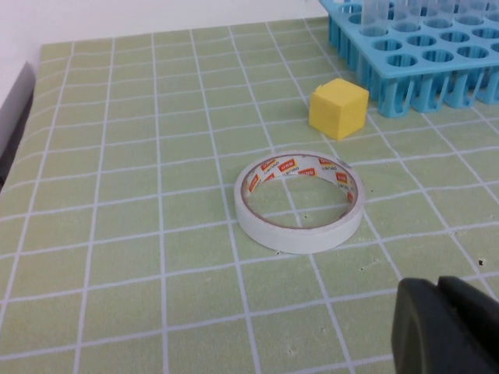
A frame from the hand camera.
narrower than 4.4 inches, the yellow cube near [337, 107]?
Yes.
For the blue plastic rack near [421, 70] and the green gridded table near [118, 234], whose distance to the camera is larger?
The blue plastic rack.
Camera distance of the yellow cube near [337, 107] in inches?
15.5 inches.
